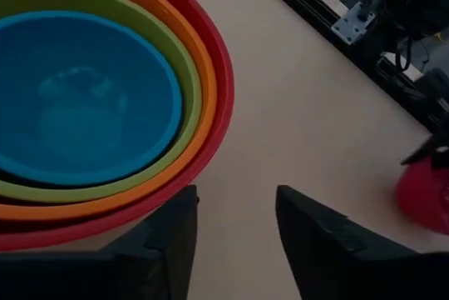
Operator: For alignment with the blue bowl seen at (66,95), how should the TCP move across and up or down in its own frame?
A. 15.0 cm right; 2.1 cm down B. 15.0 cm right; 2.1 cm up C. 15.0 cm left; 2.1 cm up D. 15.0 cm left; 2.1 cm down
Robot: C.
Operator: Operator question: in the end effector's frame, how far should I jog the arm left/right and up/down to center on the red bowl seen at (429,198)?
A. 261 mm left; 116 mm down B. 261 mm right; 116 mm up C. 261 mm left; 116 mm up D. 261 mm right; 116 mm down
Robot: D.
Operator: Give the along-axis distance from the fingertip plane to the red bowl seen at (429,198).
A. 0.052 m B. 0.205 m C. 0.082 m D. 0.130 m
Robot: B.
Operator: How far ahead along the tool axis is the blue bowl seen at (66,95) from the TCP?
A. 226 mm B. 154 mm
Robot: B.
